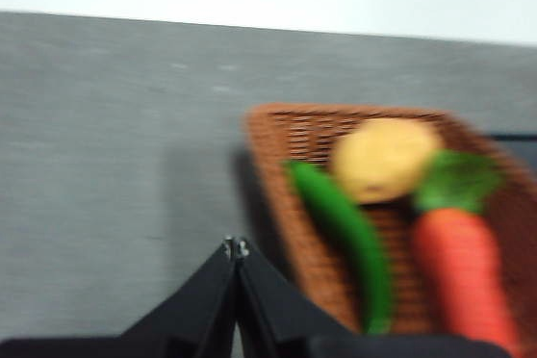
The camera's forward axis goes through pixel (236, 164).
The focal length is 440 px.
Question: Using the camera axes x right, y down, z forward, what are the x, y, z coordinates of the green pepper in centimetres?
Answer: 6.5, 3.4, 28.3

